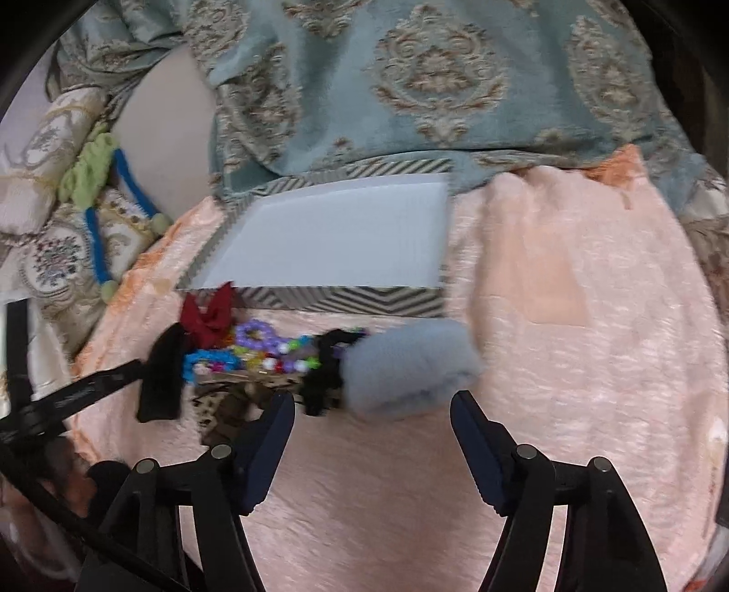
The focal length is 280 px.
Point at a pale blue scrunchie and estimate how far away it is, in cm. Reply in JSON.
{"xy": [406, 370], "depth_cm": 15.0}
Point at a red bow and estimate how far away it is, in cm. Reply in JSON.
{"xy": [208, 327], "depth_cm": 24.2}
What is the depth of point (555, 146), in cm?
28.5
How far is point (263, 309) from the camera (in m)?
0.28
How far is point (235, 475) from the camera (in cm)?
6.2
